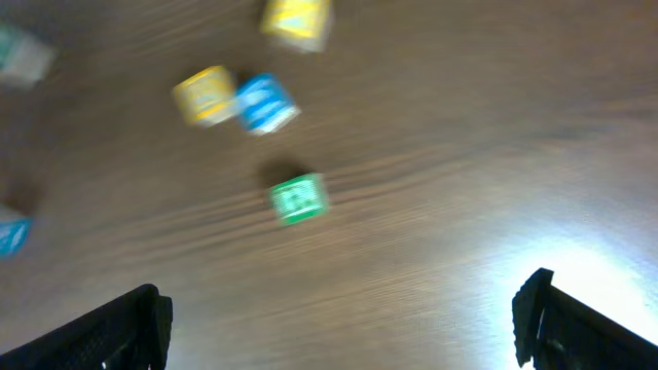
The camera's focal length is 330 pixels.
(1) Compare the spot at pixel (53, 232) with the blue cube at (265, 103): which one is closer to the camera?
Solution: The nearer one is the blue cube at (265, 103).
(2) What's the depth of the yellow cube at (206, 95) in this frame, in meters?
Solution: 0.245 meters, roughly.
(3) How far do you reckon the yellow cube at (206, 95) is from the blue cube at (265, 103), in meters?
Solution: My estimate is 0.046 meters.
